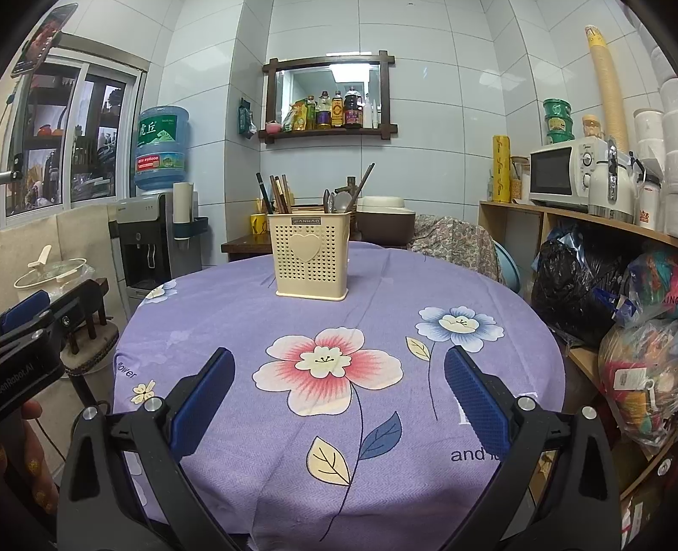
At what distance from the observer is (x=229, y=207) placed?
1136 millimetres

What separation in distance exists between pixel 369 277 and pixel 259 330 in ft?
0.996

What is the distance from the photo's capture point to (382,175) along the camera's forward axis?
1.360m

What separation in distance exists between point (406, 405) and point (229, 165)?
121.9 cm

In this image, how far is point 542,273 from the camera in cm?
67.1

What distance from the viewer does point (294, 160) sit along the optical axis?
1388mm

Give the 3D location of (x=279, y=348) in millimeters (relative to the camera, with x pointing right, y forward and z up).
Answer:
(-76, 322, -94)

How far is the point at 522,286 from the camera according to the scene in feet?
3.627

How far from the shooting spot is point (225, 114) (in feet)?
3.173

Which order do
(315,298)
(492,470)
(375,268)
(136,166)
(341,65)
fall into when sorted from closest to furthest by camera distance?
1. (492,470)
2. (315,298)
3. (375,268)
4. (136,166)
5. (341,65)

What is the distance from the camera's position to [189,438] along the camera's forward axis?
0.203 feet

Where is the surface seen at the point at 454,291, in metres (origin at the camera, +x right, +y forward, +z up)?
(0.236, 0.499, -0.034)

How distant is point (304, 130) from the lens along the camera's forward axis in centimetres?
124.5

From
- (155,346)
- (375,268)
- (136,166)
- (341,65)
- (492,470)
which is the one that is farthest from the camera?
(341,65)

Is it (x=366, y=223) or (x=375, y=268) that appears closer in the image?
(x=375, y=268)

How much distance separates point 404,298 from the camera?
18.86 inches

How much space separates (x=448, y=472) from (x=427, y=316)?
0.280 metres

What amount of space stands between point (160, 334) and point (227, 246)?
810 mm

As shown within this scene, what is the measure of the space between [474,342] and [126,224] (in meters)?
1.298

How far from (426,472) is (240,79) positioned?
1.539m

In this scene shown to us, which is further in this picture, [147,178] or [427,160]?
[427,160]

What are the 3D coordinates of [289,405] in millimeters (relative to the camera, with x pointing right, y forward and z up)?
(-47, 226, -125)

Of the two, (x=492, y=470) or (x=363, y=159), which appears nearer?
(x=492, y=470)
